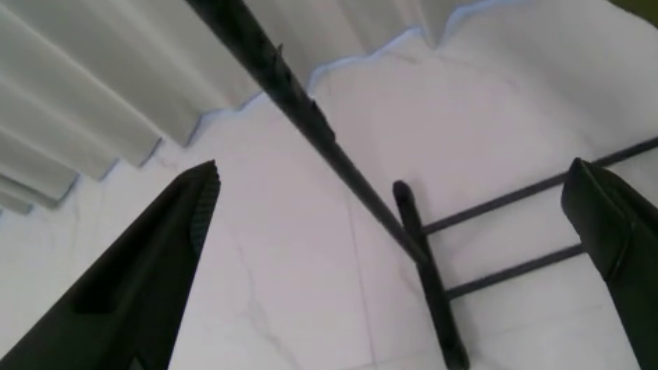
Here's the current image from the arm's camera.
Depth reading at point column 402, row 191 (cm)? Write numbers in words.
ninety-seven centimetres
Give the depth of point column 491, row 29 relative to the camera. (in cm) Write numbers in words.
one hundred eleven centimetres
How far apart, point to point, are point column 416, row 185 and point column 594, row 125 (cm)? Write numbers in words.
thirty-eight centimetres
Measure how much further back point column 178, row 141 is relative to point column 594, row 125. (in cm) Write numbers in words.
forty-seven centimetres
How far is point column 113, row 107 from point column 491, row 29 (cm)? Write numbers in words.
one hundred three centimetres
